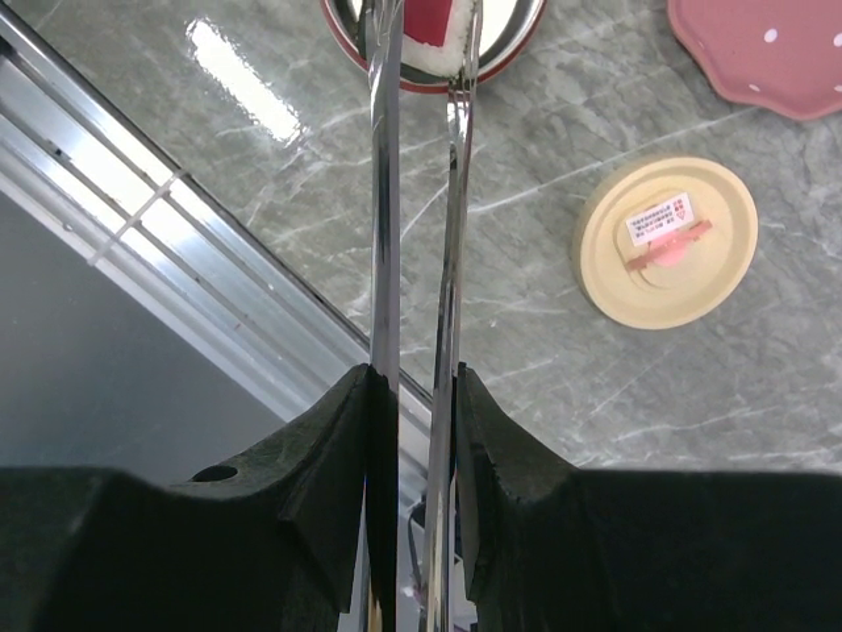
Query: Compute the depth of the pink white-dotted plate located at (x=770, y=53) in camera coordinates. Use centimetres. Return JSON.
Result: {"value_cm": 29.7}
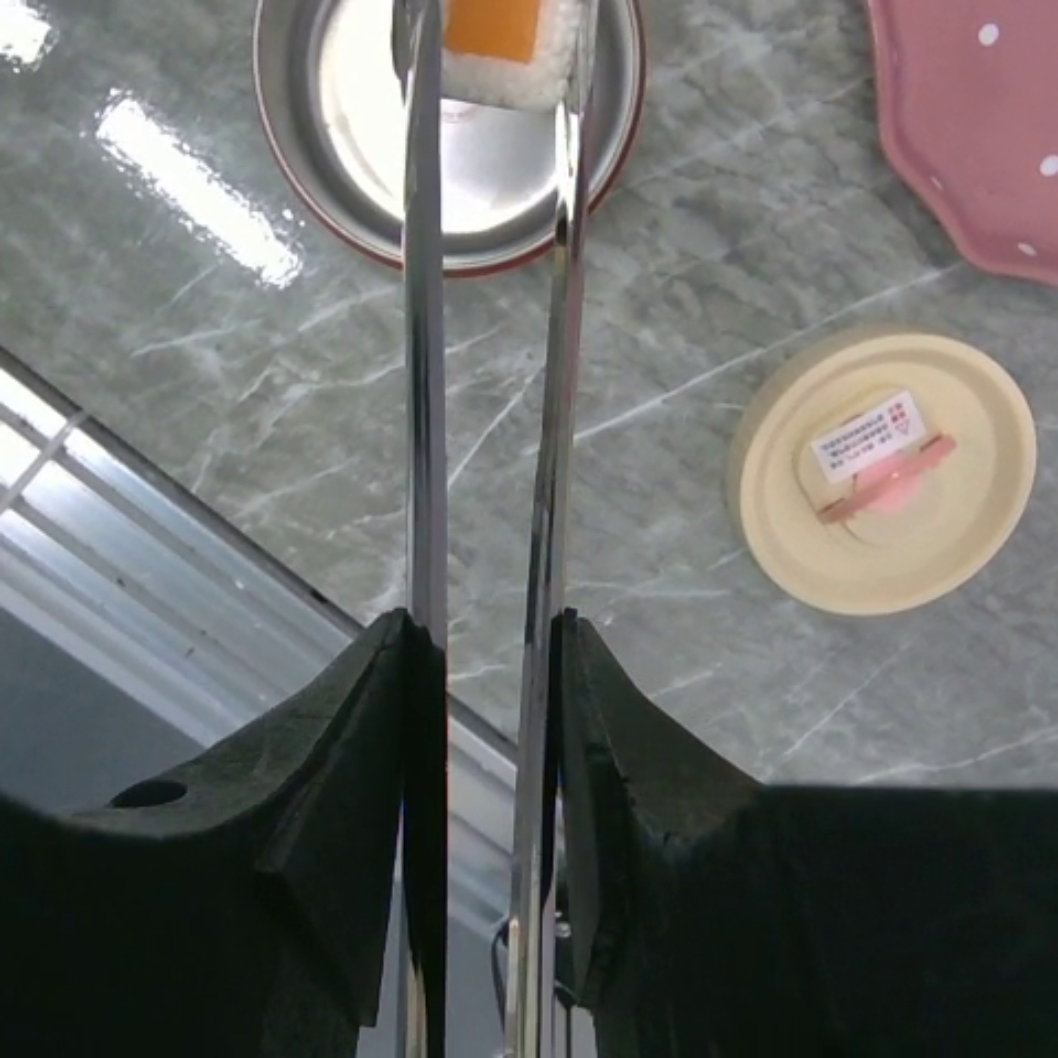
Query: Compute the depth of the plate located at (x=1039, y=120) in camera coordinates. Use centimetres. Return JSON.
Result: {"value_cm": 29.5}
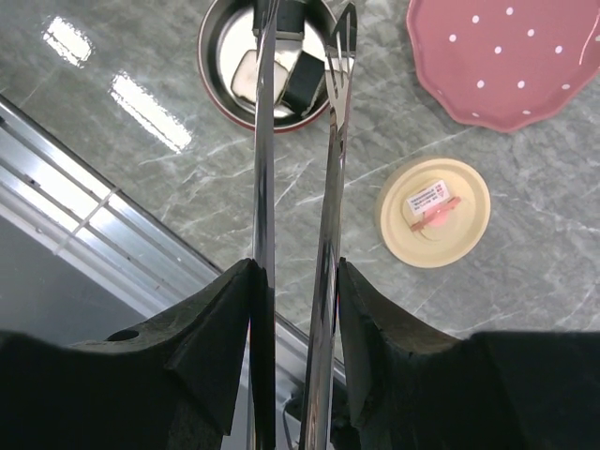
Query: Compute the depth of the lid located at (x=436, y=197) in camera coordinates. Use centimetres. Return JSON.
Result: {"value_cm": 36.5}
